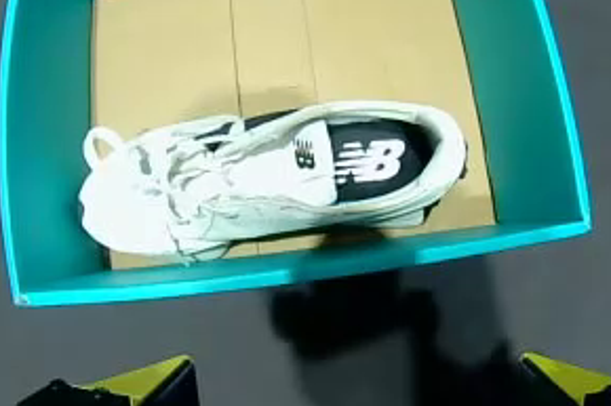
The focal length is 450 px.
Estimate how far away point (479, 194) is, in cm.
38.9
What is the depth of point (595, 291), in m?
0.401
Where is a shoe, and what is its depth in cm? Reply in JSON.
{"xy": [194, 188], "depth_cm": 27.7}
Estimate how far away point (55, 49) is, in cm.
28.7
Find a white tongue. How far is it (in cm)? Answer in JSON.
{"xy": [293, 171], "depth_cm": 27.1}
